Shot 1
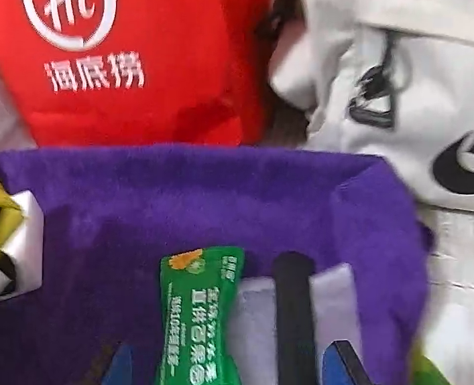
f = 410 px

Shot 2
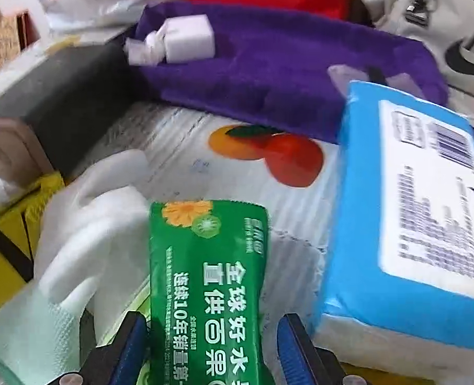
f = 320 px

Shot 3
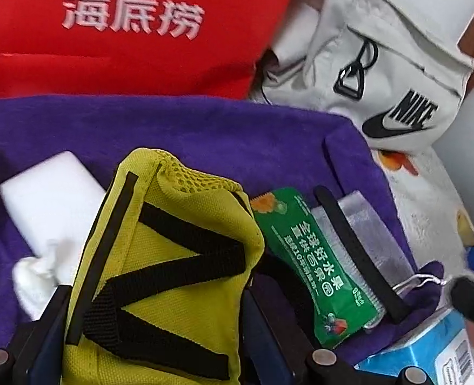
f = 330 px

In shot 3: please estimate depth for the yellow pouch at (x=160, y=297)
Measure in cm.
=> 9.7 centimeters.
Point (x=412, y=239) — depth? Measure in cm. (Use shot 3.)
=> 33.6 centimeters.
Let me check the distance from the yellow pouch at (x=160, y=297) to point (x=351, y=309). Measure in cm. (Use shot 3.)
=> 17.8 centimeters.
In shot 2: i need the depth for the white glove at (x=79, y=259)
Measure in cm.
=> 12.1 centimeters.
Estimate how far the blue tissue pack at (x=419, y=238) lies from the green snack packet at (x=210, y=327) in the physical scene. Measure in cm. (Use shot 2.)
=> 8.9 centimeters.
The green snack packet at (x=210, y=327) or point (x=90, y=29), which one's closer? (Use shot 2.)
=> The green snack packet at (x=210, y=327).
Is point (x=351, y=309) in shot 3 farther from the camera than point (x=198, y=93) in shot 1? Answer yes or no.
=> No.
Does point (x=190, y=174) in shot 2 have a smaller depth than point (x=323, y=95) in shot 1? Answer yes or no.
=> Yes.
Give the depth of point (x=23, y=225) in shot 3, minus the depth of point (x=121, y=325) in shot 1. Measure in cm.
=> -8.3 centimeters.
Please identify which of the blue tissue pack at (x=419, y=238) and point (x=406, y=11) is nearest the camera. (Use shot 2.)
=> The blue tissue pack at (x=419, y=238).
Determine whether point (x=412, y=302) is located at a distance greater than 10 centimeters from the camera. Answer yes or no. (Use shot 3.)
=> Yes.
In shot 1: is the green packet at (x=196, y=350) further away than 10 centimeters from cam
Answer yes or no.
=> Yes.
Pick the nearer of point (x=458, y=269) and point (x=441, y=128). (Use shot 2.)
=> Point (x=458, y=269).
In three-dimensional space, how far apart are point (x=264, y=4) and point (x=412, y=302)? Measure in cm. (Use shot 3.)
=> 25.7 centimeters.
